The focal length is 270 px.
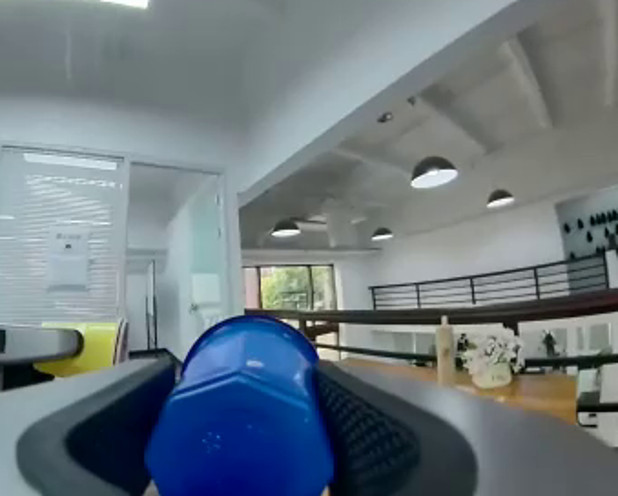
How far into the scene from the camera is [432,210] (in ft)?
23.258

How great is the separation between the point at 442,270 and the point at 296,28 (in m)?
6.834

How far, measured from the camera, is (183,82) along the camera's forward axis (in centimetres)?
251.1

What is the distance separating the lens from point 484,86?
3.808 m

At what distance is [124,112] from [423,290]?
7.868 metres

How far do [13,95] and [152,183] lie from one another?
1.656m

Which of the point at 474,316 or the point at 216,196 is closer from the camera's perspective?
the point at 474,316

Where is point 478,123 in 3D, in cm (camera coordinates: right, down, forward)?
(331.3, -227.3, 473.2)

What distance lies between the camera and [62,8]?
1239mm

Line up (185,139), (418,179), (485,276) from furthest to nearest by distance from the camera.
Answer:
(485,276)
(418,179)
(185,139)

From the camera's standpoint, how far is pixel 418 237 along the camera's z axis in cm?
775.9

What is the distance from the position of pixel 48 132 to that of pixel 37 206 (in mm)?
735

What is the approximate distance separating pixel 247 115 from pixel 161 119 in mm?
925

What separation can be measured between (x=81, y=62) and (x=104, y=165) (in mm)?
1243

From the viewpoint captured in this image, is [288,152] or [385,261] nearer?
[288,152]

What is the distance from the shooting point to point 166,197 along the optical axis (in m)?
2.635

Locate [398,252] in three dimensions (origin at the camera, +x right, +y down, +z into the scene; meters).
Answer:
(2.643, 0.147, 8.208)

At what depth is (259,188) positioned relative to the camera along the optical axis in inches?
105.84

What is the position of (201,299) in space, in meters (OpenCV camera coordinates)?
(-1.108, 0.562, 2.707)

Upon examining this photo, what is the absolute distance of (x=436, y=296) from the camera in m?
7.375

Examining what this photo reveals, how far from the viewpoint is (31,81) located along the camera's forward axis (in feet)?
4.859

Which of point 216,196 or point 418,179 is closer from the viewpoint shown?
point 216,196

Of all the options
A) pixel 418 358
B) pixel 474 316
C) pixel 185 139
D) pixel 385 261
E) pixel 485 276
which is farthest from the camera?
pixel 385 261
